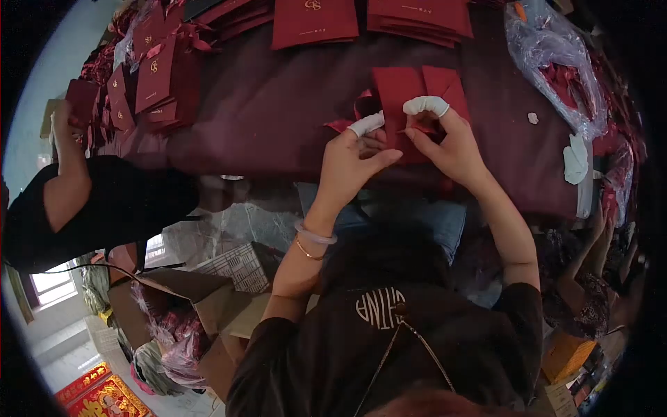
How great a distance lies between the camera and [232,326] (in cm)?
61.6

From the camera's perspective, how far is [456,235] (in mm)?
492

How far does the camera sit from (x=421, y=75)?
9.00 inches

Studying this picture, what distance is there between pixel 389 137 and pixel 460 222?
397 millimetres

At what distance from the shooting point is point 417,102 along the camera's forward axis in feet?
0.640

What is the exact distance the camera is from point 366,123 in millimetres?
244

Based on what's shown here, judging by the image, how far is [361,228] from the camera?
519 millimetres

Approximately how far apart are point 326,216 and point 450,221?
393mm

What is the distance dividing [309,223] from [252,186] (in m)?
0.881

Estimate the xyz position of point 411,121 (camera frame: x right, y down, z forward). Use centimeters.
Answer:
(10.3, -11.2, 22.9)

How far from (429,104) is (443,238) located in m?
0.400

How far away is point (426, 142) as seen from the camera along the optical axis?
222 millimetres

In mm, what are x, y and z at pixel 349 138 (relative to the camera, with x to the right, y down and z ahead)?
(26, -88, 244)

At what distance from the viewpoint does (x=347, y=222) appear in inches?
20.95

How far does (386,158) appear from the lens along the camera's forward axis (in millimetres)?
251

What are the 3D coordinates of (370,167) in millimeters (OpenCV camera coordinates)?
(54, -55, 255)
